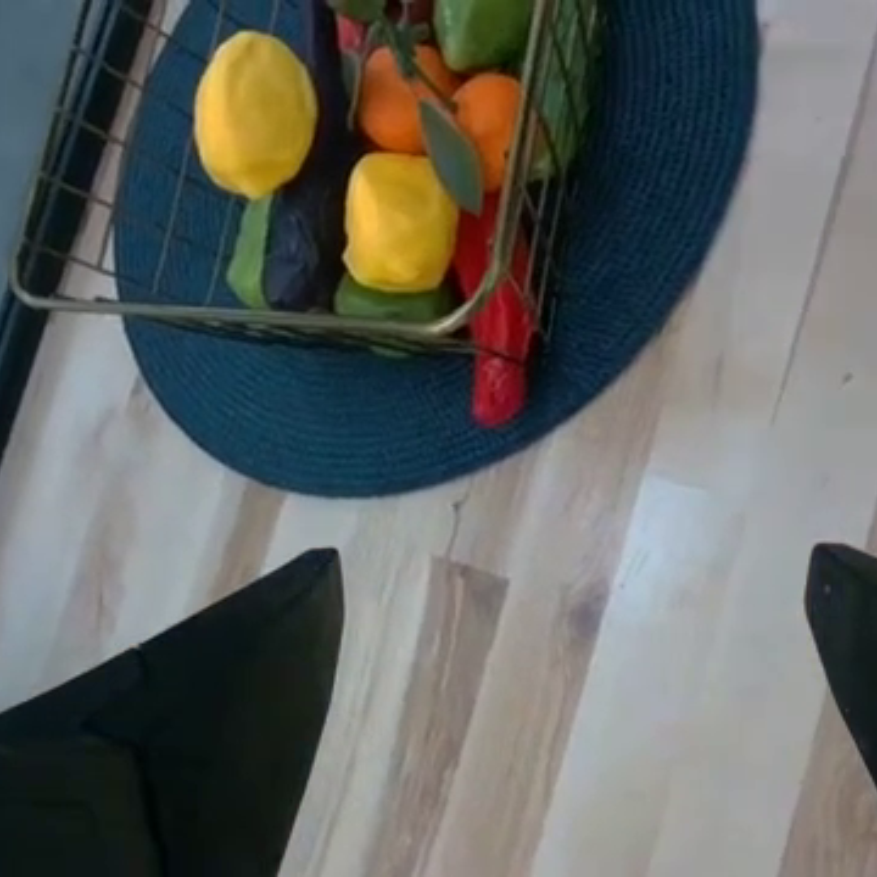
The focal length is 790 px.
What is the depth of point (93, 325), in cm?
48.8
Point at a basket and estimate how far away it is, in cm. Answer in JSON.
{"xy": [108, 71], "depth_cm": 51.0}
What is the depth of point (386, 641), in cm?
36.5
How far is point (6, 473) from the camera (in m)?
0.498
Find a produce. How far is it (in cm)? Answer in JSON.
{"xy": [254, 110], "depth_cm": 32.2}
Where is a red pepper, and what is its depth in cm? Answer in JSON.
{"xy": [503, 320], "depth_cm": 32.8}
